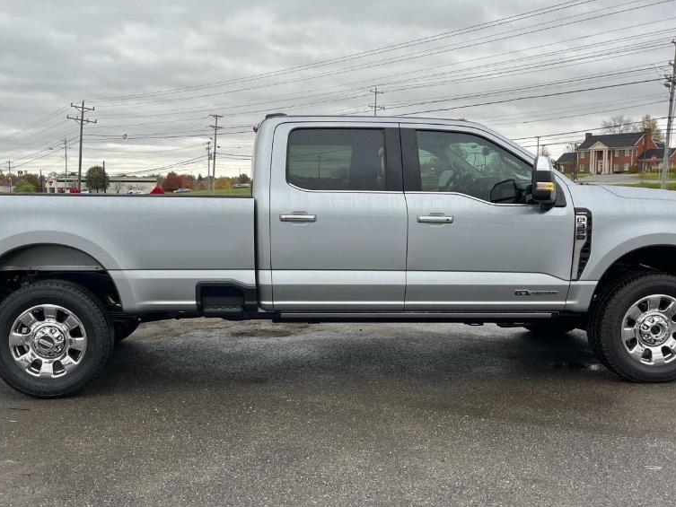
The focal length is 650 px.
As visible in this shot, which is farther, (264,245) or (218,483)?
(264,245)

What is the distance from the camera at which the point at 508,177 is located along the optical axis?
514cm

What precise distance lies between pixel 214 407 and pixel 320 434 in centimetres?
92

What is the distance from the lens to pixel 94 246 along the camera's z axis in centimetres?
463

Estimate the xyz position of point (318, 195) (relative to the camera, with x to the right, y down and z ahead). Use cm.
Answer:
(-15, -44, 490)

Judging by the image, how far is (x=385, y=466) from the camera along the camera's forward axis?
363cm

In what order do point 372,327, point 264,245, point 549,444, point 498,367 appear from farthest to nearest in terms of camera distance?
point 372,327
point 498,367
point 264,245
point 549,444

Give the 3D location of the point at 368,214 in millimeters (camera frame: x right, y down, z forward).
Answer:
(225, -289, 4885)

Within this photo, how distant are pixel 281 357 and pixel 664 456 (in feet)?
10.7

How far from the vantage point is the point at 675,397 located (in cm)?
501

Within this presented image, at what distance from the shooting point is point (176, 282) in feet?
15.6

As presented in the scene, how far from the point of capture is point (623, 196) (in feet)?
17.3

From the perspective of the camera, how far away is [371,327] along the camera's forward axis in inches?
297

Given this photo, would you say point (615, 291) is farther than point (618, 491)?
Yes

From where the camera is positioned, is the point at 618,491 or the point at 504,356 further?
the point at 504,356

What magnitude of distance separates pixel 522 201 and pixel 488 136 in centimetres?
57

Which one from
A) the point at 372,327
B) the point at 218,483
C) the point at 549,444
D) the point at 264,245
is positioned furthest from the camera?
the point at 372,327

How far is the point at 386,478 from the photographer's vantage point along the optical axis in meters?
3.47

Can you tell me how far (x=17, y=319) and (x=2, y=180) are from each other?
5.62m

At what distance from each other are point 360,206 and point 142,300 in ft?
5.82

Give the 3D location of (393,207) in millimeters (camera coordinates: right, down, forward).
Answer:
(414, -345, 4921)

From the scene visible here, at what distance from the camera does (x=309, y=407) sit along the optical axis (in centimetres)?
460

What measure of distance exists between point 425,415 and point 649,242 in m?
2.25
